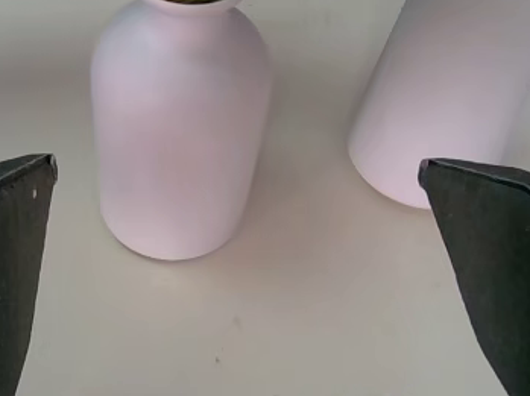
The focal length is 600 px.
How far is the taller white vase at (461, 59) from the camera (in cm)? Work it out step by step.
Physical size ≈ 7.0 cm
Edges: (392, 30), (529, 88)
Size in pixels = √((529 − 392)² + (88 − 30)²) = 149 px
Depth = focal length × physical size / size in pixels = 600 × 7.0 / 149 = 28.2 cm
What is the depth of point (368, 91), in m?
0.316
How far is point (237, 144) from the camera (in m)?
0.252
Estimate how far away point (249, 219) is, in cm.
31.9
